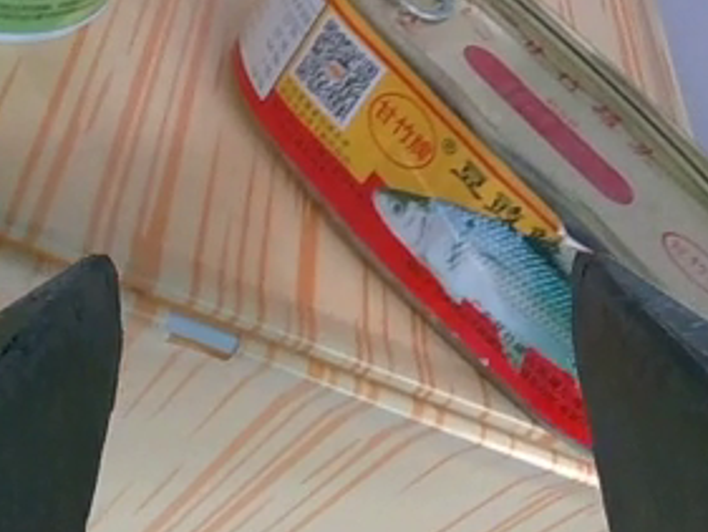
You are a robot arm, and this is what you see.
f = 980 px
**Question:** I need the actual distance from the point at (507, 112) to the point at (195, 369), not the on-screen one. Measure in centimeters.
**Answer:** 8.4 centimeters

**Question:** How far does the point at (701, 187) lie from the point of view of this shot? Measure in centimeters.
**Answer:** 23.1 centimeters

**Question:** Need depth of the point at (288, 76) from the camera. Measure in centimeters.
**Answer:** 21.1 centimeters

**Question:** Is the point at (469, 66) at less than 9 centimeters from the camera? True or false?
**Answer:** False

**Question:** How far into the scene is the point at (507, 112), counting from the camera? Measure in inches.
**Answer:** 8.2 inches

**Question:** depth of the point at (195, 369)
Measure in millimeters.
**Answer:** 197 millimeters

